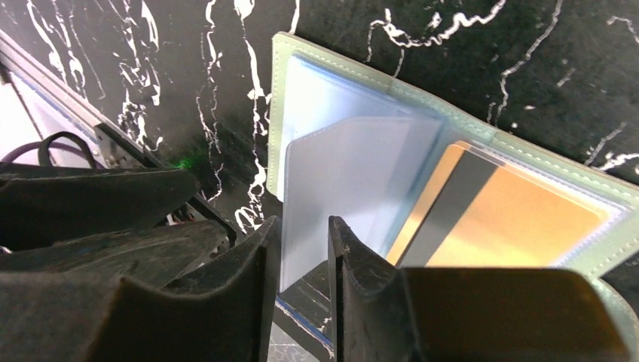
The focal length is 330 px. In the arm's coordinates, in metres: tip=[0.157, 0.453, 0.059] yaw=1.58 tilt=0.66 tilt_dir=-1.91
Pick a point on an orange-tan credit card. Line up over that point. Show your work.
Orange-tan credit card: at (527, 227)
Going straight down, the gripper lands at: (349, 179)
Gap right in the picture ≈ 0.082 m
Gap up in the picture ≈ 0.016 m, after correcting for the viewing angle (in raw pixels, the point is below the landing spot)
Picture right, in the arm's axes = (cos(yaw), sin(yaw)) = (cos(1.58), sin(1.58)) = (-0.009, 1.000)
Picture up, in the arm's axes = (-sin(yaw), cos(yaw)) = (-1.000, -0.009)
Move = gap right * picture right + gap up * picture up = 0.082 * (-0.009, 1.000) + 0.016 * (-1.000, -0.009) = (-0.017, 0.082) m
Goal = tip + move = (0.157, 0.453) + (-0.017, 0.082) = (0.140, 0.535) m
Distance to move = sqrt((-0.017)^2 + 0.082^2) = 0.084 m
Lined up before the move (within 0.02 m)? 0.084 >= 0.02, so no
